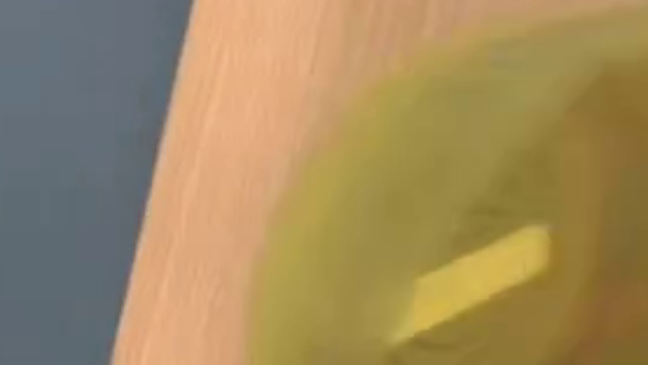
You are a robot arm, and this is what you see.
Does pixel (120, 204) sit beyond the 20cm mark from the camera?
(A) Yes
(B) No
(A)
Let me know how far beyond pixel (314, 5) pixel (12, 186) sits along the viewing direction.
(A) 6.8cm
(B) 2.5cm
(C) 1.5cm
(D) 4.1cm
(A)
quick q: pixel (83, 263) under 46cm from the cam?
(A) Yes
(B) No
(A)
